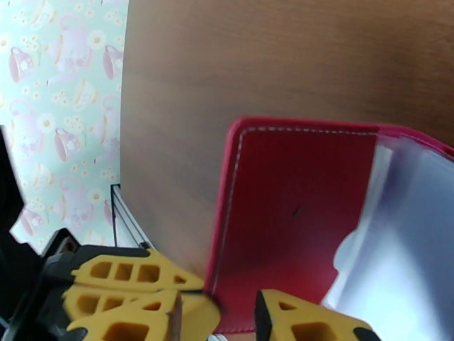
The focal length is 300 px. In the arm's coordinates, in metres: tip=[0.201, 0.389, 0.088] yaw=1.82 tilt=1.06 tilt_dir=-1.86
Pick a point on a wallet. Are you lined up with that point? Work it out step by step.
Wallet: at (371, 222)
Where the gripper would land if it went straight down: (297, 270)
Offset right in the picture ≈ 0.003 m
Offset up in the picture ≈ 0.009 m
Picture right, in the arm's axes = (cos(yaw), sin(yaw)) = (cos(1.82), sin(1.82)) = (-0.247, 0.969)
Picture up, in the arm's axes = (-sin(yaw), cos(yaw)) = (-0.969, -0.247)
Move = offset right × picture right + offset up × picture up = 0.003 × (-0.247, 0.969) + 0.009 × (-0.969, -0.247) = (-0.009, 0.001) m
Target = tip + move = (0.201, 0.389) + (-0.009, 0.001) = (0.192, 0.390) m
Distance to move = √((-0.009)² + 0.001²) = 0.009 m
Lined up (within 0.02 m)? 0.009 < 0.02, so yes
